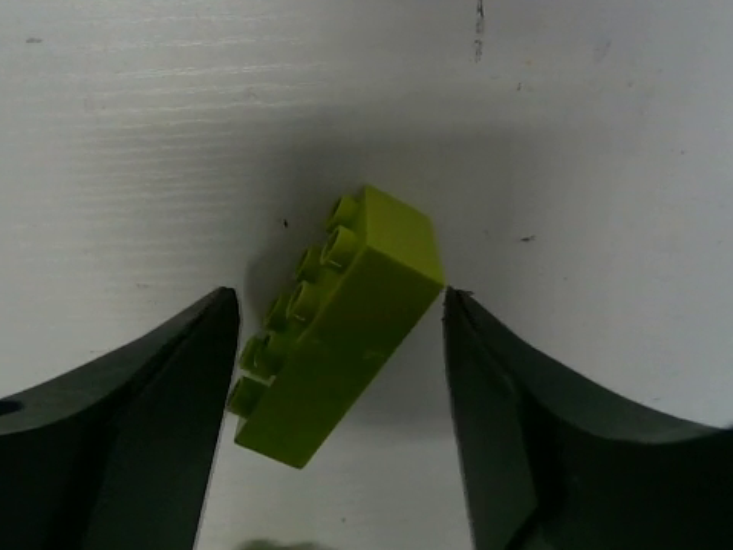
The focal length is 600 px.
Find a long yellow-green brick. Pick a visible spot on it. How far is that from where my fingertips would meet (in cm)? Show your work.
Where the fingertips would meet: pixel (340, 304), depth ≈ 14.9 cm
Long yellow-green brick: pixel (335, 351), depth ≈ 13.2 cm
Forward = object depth − fingertip depth = 13.2 − 14.9 = -1.7 cm
Right of the fingertips ≈ 0.0 cm
Down from the fingertips ≈ 0.8 cm
Straight-line distance = √(forward² + right² + down²) = √((-1.7)² + 0.0² + 0.8²) = 1.9 cm
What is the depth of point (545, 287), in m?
0.162
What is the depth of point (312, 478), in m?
0.195
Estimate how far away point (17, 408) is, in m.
0.076
